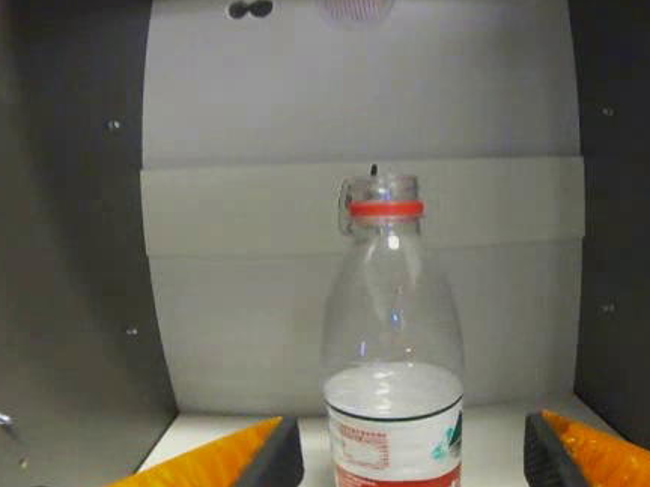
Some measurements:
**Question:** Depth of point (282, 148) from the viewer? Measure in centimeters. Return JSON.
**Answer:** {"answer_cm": 33.8}

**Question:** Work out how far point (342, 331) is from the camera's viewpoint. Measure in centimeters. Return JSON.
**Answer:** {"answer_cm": 19.8}

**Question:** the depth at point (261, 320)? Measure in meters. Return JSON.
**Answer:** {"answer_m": 0.362}

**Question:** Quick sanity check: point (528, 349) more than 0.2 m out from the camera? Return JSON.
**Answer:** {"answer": true}

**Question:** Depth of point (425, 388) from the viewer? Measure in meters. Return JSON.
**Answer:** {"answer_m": 0.184}

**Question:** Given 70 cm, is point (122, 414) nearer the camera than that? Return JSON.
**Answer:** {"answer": true}

